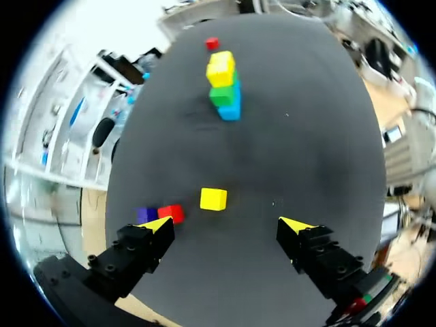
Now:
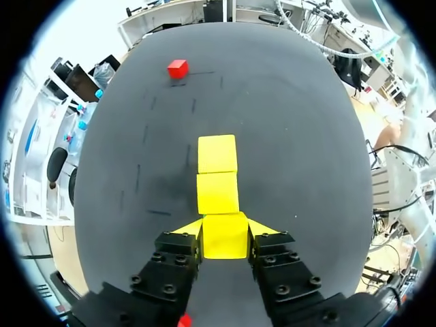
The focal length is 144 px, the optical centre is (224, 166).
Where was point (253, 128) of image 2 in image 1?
[256, 67]
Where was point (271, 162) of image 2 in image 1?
[267, 82]
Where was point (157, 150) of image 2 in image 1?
[194, 83]
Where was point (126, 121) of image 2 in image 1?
[174, 74]
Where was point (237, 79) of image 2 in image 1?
[249, 45]
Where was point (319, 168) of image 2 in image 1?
[308, 88]
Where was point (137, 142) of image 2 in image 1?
[181, 82]
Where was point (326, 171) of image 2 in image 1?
[316, 91]
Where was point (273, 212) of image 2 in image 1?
[267, 110]
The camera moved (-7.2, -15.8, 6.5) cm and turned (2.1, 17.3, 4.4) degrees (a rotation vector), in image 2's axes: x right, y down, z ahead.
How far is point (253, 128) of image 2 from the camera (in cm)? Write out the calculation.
Same point in image 1: (256, 67)
Lens distortion: too large to triangulate
Depth by eye: about 21.5 cm
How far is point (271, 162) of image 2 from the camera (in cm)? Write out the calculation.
Same point in image 1: (267, 82)
Lens distortion: too large to triangulate
Depth by eye: about 20.2 cm
